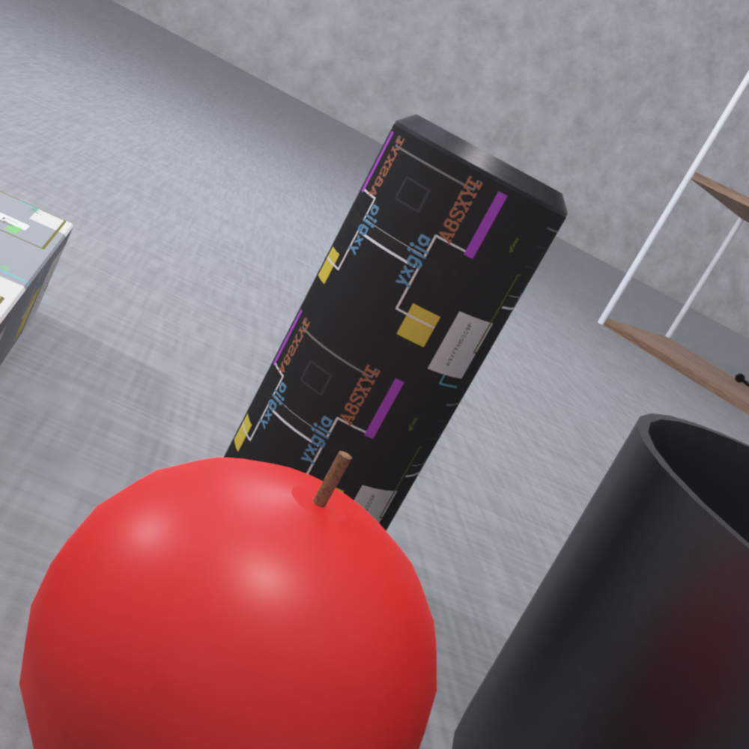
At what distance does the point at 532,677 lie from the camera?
0.217m

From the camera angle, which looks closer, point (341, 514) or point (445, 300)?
point (341, 514)

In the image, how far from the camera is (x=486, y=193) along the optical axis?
23.9cm

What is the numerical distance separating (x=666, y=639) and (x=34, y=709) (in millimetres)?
114

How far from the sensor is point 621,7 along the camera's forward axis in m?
3.057

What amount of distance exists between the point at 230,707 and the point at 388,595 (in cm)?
3.3

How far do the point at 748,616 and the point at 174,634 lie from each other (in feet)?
0.330

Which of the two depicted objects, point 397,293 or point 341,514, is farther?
point 397,293

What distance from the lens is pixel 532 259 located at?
0.836ft

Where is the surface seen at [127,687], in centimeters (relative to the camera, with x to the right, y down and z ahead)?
(-3.6, 4.6, 14.3)

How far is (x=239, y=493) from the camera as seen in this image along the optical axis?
16.2 cm

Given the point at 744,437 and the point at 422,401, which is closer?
the point at 422,401

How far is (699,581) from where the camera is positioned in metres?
0.182

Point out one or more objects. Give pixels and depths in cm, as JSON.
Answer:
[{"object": "can", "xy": [401, 314], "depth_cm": 24.8}]

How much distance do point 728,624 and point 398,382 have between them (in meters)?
0.106

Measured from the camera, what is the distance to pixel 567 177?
10.555 ft

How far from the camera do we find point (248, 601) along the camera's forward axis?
146 mm

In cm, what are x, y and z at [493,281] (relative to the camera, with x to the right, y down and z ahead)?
(3.1, -2.4, 24.9)
